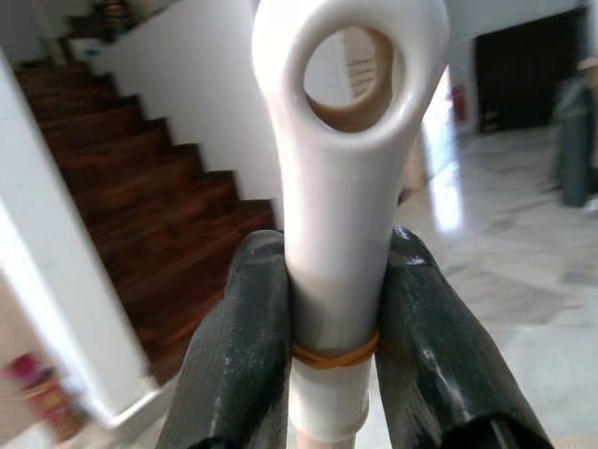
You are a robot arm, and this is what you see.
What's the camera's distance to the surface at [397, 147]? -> approximately 6.5 cm
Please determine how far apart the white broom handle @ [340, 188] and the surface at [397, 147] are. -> approximately 1.2 cm
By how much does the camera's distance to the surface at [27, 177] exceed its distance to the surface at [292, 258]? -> approximately 84.2 cm
